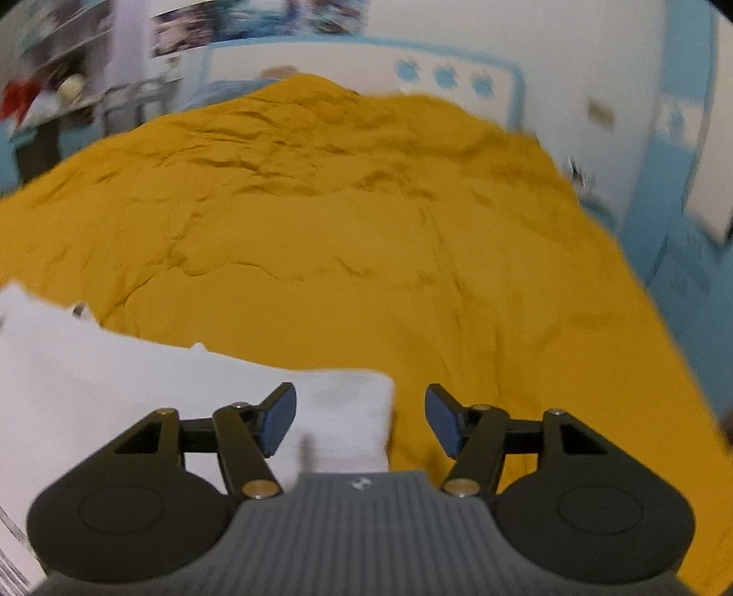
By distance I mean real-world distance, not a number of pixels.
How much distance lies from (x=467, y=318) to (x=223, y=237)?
291 mm

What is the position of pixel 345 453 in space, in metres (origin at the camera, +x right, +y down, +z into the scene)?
(-0.009, 0.070, 0.156)

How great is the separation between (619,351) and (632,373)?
0.032 metres

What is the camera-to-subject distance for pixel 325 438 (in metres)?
0.163

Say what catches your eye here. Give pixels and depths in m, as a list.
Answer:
- bedspread (367, 229): 0.431 m
- garment (138, 390): 0.172 m

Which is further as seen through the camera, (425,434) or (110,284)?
(110,284)

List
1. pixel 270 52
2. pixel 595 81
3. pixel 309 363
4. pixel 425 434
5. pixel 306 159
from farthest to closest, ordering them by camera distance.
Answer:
1. pixel 270 52
2. pixel 595 81
3. pixel 306 159
4. pixel 309 363
5. pixel 425 434

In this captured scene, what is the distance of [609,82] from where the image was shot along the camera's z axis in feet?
3.268

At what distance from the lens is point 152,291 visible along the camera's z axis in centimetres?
28.9

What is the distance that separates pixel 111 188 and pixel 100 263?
385mm

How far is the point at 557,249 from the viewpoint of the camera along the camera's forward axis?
0.468 metres

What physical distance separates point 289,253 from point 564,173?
56.65 inches

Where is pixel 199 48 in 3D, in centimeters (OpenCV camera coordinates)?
(-89.0, -141.3, 129.0)

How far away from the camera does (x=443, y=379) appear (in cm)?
23.8

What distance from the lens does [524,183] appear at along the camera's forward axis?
770 mm

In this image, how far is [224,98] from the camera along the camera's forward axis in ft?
3.359

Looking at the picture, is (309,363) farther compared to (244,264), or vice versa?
(244,264)

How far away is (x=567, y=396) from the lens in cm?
23.0
